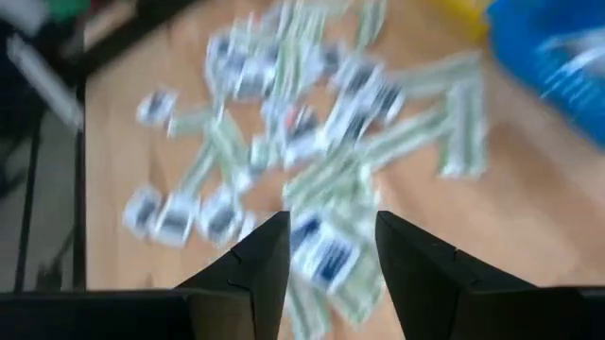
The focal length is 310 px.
The Euclidean distance from the surface at <83, 74> to the surface at <391, 246> measures sixty-five centimetres.
The Euclidean distance from the surface at <391, 226> to the surface at <296, 236> measures twenty centimetres.
The Euclidean distance from the surface at <274, 277> to the surface at <77, 37> measures seventy-one centimetres.
From where the picture was taken, the surface at <274, 277> is about eight centimetres away.
For the surface at <296, 236> versus the surface at <83, 74>, closer to the camera is the surface at <296, 236>.
The distance from the camera to the surface at <391, 246> is nine centimetres.
Of the two, the surface at <518, 246> and the surface at <77, 37>, the one nearest the camera is the surface at <518, 246>.
In camera coordinates, the surface at <391, 226> has a depth of nine centimetres.
